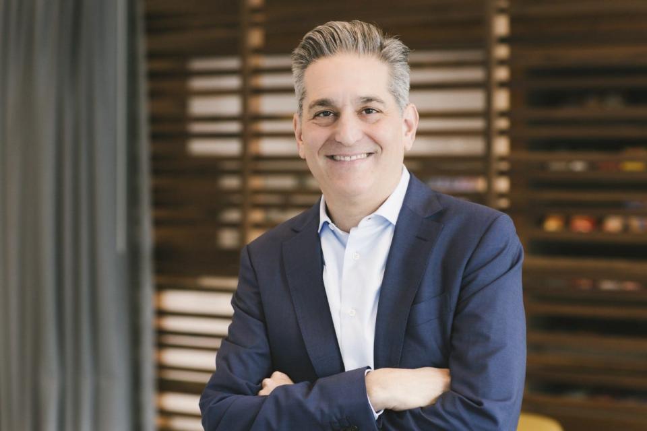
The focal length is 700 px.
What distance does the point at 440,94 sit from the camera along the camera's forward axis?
13.1ft

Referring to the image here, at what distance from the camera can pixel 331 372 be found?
1.49 m

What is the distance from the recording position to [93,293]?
120 inches

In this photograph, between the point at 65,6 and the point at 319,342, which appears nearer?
the point at 319,342

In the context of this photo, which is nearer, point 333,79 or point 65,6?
point 333,79

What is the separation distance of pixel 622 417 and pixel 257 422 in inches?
65.7

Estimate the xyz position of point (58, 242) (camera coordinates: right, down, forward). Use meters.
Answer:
(-1.17, 0.12, 3.08)

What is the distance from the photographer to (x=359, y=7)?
2836 millimetres

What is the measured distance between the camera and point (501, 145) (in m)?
2.79

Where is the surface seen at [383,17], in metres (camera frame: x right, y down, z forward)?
(0.24, -0.80, 2.82)

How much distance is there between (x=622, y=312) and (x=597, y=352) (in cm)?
19

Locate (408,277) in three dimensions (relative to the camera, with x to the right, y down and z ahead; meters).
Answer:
(0.18, 0.13, 1.48)

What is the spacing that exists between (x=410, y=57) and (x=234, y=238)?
1.10m

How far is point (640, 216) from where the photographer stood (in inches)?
101

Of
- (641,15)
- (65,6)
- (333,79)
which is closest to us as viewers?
(333,79)

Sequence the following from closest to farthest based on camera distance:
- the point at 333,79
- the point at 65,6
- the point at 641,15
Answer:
the point at 333,79
the point at 641,15
the point at 65,6

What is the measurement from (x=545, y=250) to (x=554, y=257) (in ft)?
0.56

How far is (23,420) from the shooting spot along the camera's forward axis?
3.08 metres

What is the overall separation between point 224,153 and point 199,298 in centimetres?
67

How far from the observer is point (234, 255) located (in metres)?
3.07

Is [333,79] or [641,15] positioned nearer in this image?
[333,79]

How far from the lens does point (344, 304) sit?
152 cm

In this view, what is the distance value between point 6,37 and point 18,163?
0.56 m
